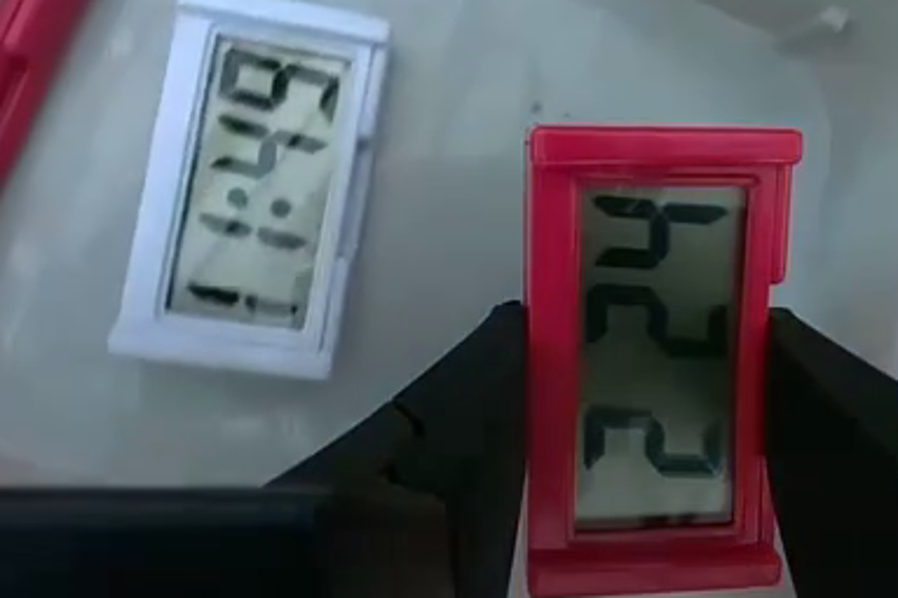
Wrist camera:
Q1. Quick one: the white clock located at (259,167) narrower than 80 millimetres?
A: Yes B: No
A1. A

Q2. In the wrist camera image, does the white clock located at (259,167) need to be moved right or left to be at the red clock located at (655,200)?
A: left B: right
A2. B

